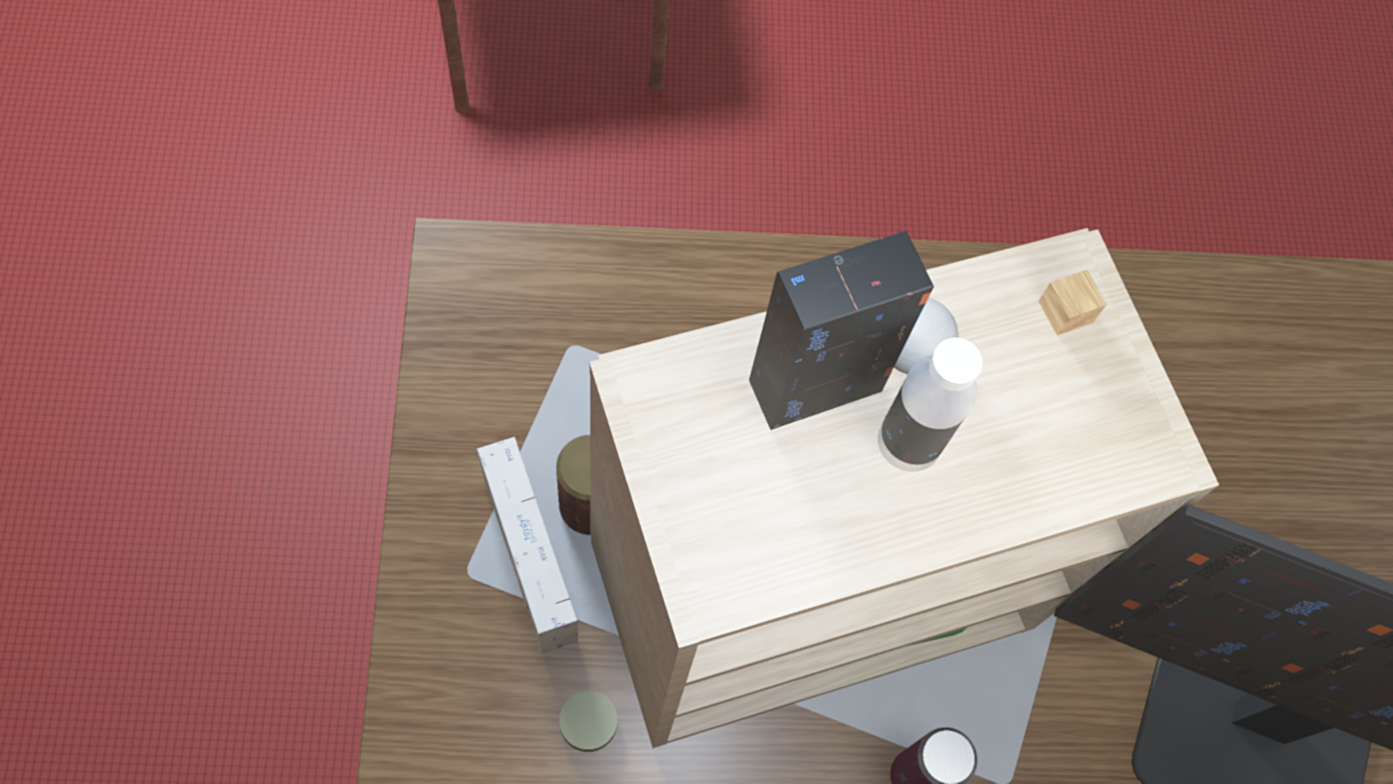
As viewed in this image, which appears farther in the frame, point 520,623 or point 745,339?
point 520,623

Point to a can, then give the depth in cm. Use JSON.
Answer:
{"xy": [936, 759], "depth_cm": 122.1}

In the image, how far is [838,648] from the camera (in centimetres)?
122.7

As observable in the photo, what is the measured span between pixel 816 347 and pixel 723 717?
58.5 centimetres

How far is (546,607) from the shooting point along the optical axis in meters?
1.295

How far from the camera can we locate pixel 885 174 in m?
2.703

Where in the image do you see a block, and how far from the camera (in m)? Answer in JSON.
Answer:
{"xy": [1072, 301], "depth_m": 1.008}

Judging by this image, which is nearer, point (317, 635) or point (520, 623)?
point (520, 623)

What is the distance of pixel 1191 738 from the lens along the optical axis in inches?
53.92

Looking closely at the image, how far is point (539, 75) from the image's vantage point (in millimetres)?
2737

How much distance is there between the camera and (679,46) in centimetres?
278.6

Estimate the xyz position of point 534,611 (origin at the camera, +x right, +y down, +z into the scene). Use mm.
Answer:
(-150, 203, 1293)

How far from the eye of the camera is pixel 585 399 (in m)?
1.473

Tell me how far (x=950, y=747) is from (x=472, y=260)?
721 millimetres

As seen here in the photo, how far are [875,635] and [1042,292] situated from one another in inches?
14.18

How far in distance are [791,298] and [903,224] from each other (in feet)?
6.154

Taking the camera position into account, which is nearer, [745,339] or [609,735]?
[745,339]

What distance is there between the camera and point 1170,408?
101.4 centimetres

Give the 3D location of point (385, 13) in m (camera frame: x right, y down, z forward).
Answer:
(-0.616, -0.751, 2.768)
